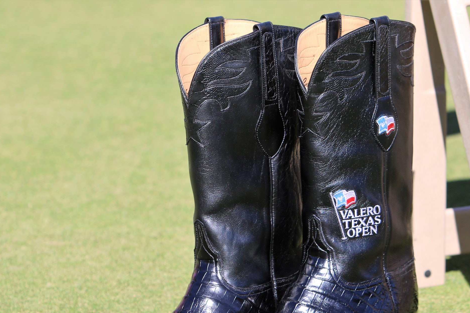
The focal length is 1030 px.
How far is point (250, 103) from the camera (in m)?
1.06
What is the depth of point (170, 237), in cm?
150.7
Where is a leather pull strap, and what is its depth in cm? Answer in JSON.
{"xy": [270, 93], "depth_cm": 107.4}
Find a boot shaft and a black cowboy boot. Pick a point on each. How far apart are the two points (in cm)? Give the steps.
Boot shaft: at (243, 149), depth ≈ 107.0 cm
Black cowboy boot: at (343, 224), depth ≈ 105.1 cm
Difference in the image plane ≈ 13.0 cm
Depth difference = 107.0 − 105.1 = 1.9 cm
Distance = √(difference in the image plane² + depth difference²) = √(13.0² + 1.9²) = 13.1 cm
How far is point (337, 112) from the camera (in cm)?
103.7
